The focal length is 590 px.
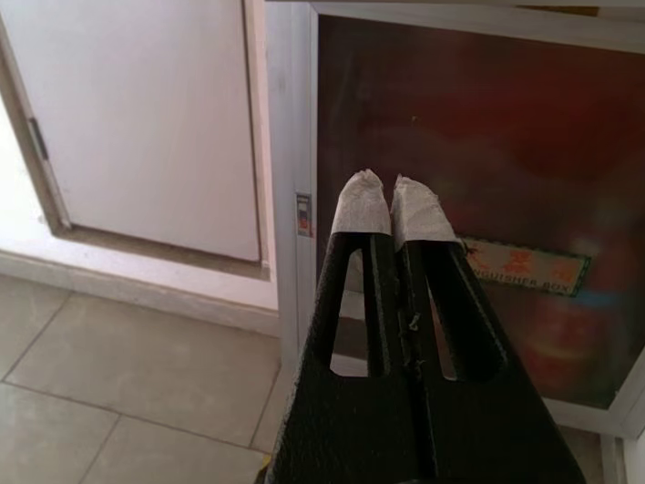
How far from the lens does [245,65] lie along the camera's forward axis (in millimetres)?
1063

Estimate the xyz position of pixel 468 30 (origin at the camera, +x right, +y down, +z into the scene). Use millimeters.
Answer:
(176, -255, 697)

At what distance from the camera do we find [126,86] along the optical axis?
1163 mm

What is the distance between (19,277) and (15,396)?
0.383 metres

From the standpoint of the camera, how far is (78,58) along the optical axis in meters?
1.155

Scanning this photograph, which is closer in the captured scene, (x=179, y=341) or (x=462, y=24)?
(x=462, y=24)

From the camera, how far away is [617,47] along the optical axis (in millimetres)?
662

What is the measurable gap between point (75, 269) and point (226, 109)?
0.688 m

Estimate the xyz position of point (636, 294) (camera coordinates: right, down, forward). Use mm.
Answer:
(482, 81, 896)

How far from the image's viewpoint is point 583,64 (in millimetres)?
686

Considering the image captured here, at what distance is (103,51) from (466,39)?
29.05 inches

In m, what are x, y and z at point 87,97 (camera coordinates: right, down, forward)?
(-0.481, -0.298, 1.210)

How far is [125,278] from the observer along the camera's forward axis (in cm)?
151.8

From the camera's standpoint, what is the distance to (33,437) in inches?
51.18

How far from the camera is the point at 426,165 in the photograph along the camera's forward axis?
2.764 ft

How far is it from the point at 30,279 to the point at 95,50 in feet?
2.497

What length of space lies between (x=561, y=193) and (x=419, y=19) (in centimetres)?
31.5

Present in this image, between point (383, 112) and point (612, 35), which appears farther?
point (383, 112)

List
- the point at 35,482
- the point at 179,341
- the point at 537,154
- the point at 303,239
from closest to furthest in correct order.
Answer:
the point at 537,154 < the point at 303,239 < the point at 35,482 < the point at 179,341

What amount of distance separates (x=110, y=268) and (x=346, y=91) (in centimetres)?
95.1

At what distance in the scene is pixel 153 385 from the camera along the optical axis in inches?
55.41

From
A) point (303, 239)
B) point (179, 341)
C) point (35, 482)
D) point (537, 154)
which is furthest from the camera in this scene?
point (179, 341)

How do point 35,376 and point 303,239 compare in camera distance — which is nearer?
point 303,239
